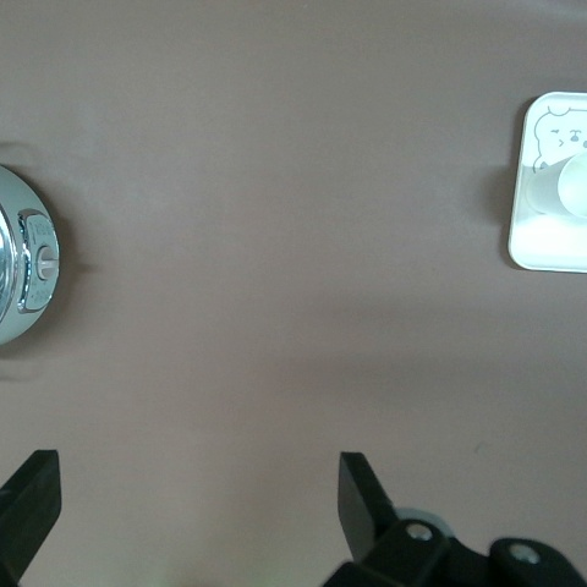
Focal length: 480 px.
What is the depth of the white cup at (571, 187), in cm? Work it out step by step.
Actual size ≈ 6.3 cm
Endpoints: (571, 157), (571, 214)
Apparent size = 214 - 157 = 57 px
Depth = focal length · actual size / apparent size = 480 · 6.3 / 57 = 53.1 cm
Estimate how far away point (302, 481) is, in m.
0.669
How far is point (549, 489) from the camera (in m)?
0.658
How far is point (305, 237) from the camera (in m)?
0.626
